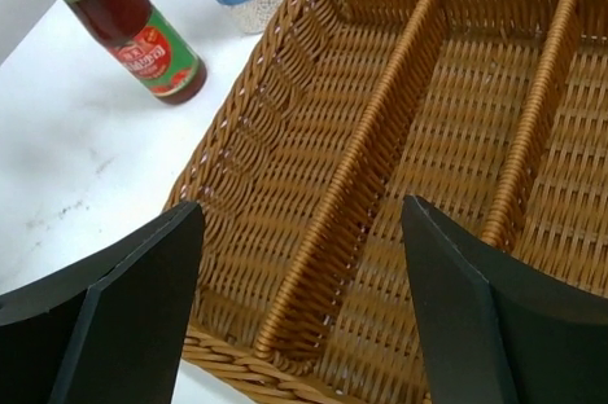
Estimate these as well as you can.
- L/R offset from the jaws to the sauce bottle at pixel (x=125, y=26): 14.0 centimeters to the left.
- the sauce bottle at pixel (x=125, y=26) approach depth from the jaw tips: 23.5 centimeters.
